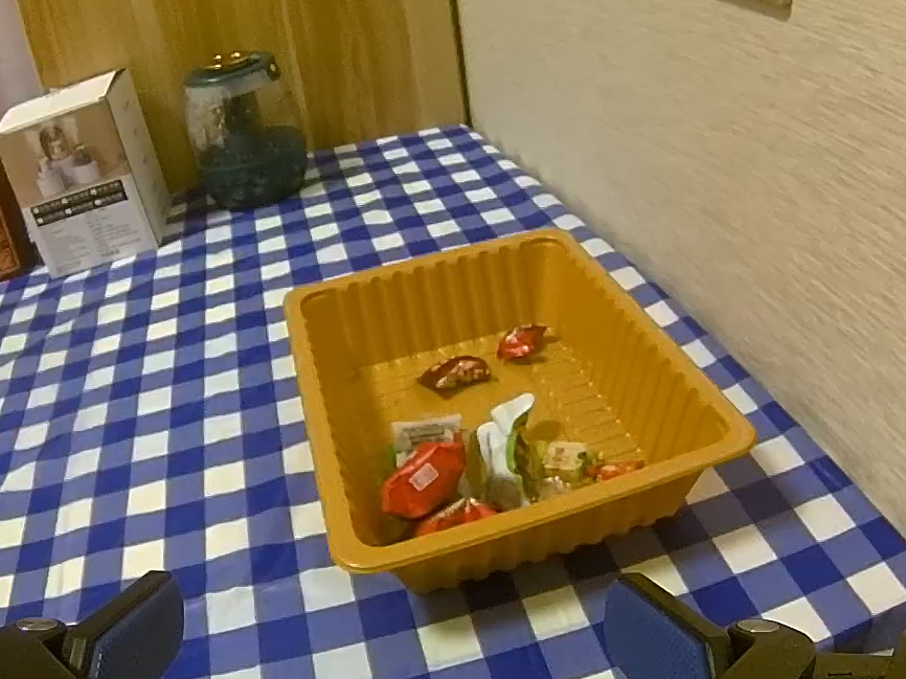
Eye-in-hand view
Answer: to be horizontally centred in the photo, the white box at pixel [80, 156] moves right.
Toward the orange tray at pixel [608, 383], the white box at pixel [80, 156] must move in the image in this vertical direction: down.
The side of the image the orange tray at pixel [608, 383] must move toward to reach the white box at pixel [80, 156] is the left.
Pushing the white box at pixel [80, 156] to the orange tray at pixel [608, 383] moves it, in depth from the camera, closer
